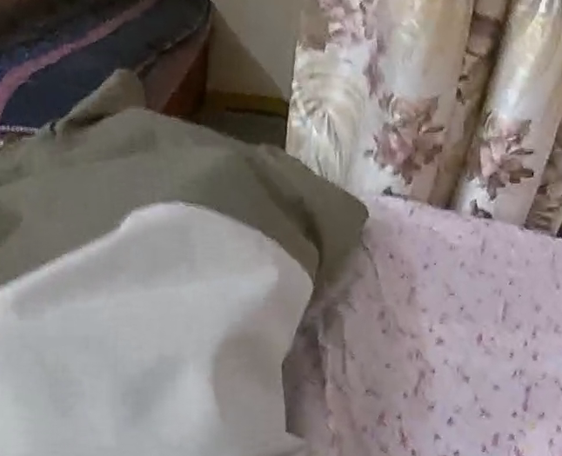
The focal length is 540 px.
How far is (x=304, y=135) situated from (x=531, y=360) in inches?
10.67

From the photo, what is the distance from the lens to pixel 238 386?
0.14 meters

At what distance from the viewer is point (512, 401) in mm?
222

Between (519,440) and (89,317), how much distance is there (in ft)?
0.60

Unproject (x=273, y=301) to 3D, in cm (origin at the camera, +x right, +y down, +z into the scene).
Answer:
(-0.2, 2.3, 16.5)

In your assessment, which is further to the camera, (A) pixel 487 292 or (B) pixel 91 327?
(A) pixel 487 292

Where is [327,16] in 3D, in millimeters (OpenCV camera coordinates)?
(36, -167, 393)

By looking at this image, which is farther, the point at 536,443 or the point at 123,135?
the point at 123,135

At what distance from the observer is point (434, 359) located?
0.24 meters

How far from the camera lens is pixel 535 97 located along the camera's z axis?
323 millimetres

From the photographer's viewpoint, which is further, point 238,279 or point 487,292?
point 487,292

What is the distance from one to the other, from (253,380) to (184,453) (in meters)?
0.03

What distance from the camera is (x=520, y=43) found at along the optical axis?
31.4 centimetres

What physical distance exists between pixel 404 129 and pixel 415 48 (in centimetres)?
5.6

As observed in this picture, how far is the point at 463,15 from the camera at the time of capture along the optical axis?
0.998 feet

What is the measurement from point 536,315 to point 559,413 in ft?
0.23

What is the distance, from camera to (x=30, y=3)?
2.29 metres

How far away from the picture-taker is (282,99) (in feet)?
8.23

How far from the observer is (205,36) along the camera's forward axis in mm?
2077

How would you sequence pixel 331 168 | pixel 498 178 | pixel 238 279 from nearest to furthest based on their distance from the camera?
1. pixel 238 279
2. pixel 498 178
3. pixel 331 168

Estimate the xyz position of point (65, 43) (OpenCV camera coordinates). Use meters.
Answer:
(-0.639, -0.597, 1.494)

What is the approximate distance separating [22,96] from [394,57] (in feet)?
3.53

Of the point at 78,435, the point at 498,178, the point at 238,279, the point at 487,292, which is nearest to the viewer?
the point at 78,435
